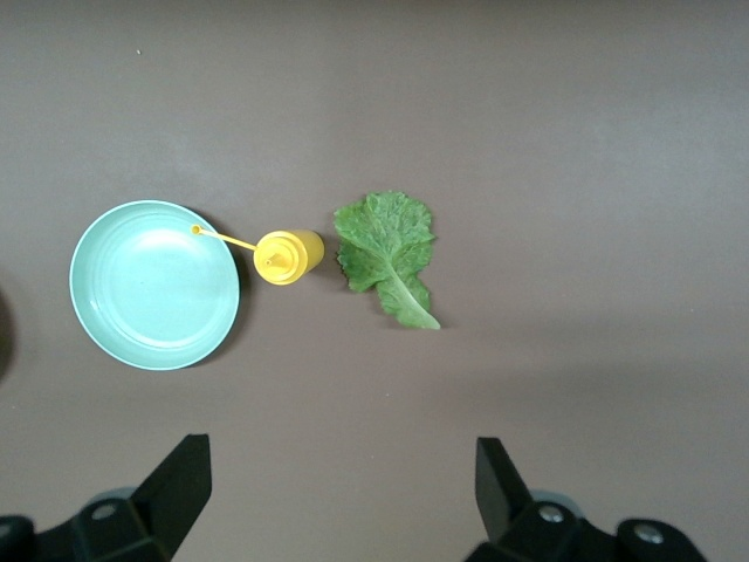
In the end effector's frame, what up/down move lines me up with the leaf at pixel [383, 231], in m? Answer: It's 0.077 m up in the gripper's frame.
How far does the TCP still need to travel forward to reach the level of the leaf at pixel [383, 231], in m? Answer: 0.369 m forward.
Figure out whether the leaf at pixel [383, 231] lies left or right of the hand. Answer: Easy: right.
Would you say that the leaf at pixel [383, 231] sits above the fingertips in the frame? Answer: Yes.
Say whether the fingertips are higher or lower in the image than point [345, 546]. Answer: The fingertips are higher in the image.
